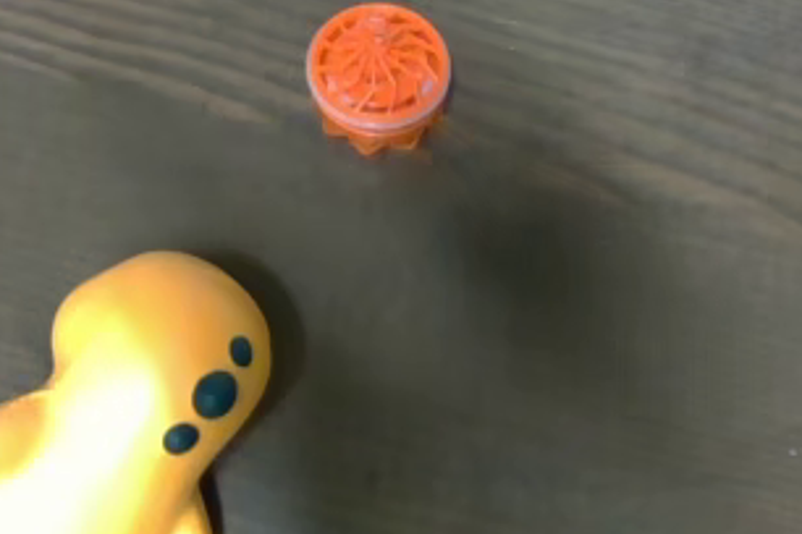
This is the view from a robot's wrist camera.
Q: If you walked around to the far side and faced the camera, would the yellow figure toy be on your left or right relative to the small round orange ridged cap located at column 376, row 61?
A. left
B. right
A: B
Q: If a detector's box slid from the yellow figure toy onto the small round orange ridged cap located at column 376, row 61 by mistake, did it slide left or right?
A. left
B. right
A: B
Q: Reading the image line by line, starting at the top like a page of text, which of the small round orange ridged cap located at column 376, row 61 or the yellow figure toy comes earlier?
A. the small round orange ridged cap
B. the yellow figure toy
A: A
